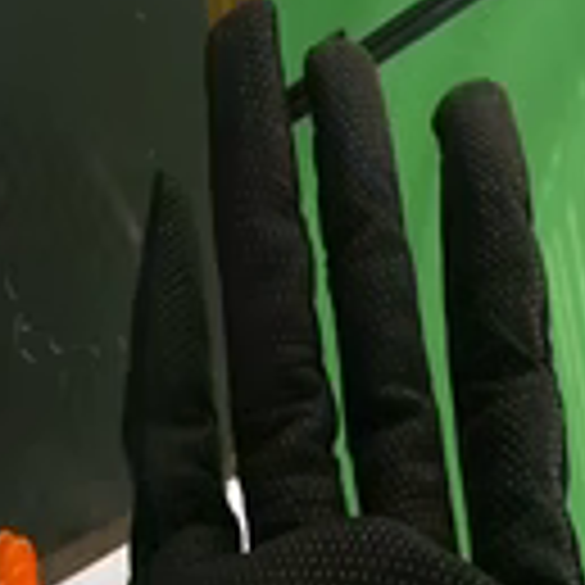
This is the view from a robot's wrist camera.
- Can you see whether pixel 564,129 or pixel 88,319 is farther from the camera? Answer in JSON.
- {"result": "pixel 564,129"}
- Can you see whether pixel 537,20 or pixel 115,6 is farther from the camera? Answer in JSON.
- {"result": "pixel 537,20"}
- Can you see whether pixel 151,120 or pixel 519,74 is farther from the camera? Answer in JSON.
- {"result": "pixel 519,74"}
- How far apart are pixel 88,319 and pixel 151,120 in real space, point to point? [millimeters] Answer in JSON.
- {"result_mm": 99}
